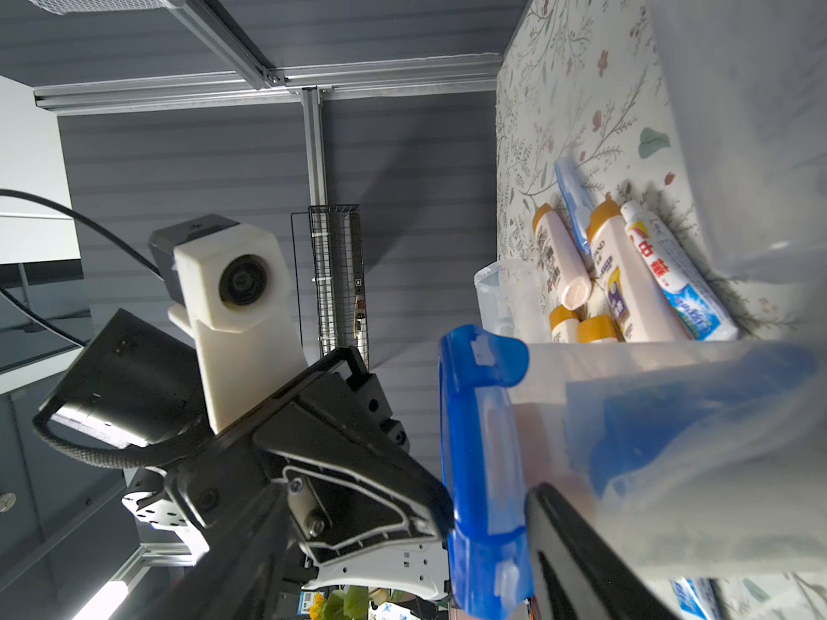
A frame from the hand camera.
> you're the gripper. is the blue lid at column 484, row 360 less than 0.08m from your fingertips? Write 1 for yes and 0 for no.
1
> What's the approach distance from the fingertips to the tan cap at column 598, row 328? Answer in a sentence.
The axial distance from the jaws to the tan cap at column 598, row 328 is 17.5cm.
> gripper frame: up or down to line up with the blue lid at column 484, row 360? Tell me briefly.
It's up in the gripper's frame.
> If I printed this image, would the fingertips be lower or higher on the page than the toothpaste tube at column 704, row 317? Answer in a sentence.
The fingertips are lower in the image.
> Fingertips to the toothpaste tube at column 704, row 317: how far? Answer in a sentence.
Distance from the claw tips to the toothpaste tube at column 704, row 317 is estimated at 17.7cm.
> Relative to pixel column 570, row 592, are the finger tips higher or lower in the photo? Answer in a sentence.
In the photo, the finger tips appear higher than pixel column 570, row 592.
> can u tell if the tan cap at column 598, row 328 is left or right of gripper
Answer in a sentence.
To line up with the tan cap at column 598, row 328, the gripper must shift right.
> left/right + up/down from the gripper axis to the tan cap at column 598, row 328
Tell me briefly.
The gripper should go 14.4cm right and 4.9cm down.
